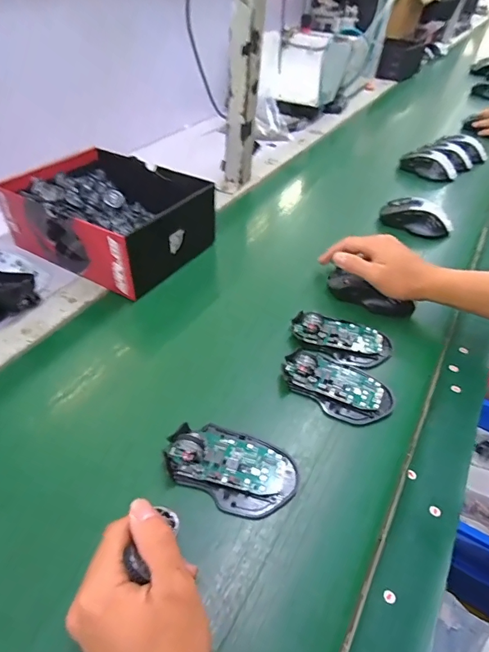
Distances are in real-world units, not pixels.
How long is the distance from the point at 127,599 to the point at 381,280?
0.424 meters

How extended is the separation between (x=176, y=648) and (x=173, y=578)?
0.110ft

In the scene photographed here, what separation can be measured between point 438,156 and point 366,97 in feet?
2.174

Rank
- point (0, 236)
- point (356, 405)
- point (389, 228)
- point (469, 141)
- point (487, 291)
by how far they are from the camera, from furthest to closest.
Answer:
point (469, 141) → point (389, 228) → point (0, 236) → point (487, 291) → point (356, 405)

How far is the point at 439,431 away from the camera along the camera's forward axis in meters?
0.393

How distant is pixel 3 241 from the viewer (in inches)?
24.27

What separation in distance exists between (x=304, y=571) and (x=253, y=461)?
9.5 cm

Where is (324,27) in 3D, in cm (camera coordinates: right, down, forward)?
(20.7, -77.3, 116.1)

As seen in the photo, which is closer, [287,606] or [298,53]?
[287,606]

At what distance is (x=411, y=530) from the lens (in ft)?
1.060

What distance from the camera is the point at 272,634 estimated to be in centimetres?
26.3

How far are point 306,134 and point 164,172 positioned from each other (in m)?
0.553

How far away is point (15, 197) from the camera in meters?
0.529

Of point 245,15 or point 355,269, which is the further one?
point 245,15

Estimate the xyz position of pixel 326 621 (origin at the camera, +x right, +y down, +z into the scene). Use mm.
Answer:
(63, 226, 287)

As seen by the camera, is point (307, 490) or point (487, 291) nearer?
point (307, 490)

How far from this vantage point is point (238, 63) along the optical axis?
0.672 metres

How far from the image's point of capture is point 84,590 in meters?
0.210

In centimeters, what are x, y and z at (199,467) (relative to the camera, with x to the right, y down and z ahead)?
(-3.9, 12.3, 33.4)

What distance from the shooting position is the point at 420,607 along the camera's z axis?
282 mm

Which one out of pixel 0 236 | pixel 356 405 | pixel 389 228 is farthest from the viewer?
pixel 389 228

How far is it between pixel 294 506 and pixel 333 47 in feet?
3.600

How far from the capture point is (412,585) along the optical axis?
0.960 ft
